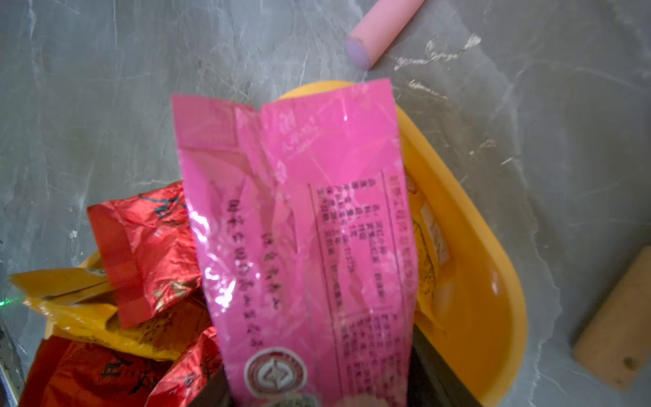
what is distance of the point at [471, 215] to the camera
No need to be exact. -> 4 in
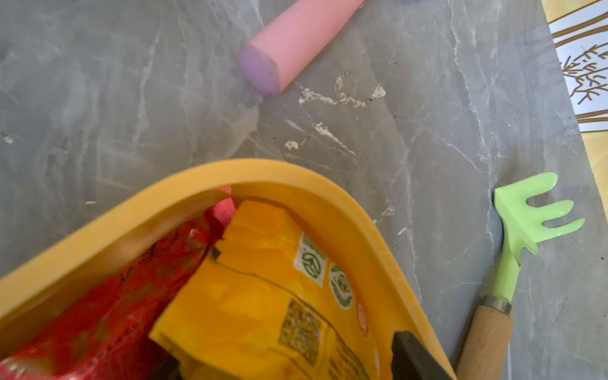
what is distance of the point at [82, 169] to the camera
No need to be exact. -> 4 in
